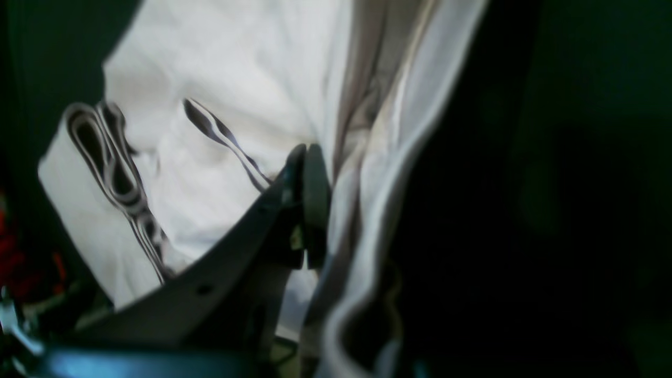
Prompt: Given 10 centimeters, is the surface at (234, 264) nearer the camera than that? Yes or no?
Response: Yes

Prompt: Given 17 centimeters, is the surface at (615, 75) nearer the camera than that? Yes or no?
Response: Yes

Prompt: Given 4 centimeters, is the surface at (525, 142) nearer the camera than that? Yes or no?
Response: No

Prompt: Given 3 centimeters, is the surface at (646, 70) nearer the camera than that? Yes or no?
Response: No

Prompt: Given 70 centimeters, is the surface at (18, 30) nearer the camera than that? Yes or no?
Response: Yes

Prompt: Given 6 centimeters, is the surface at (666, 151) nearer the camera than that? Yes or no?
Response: No

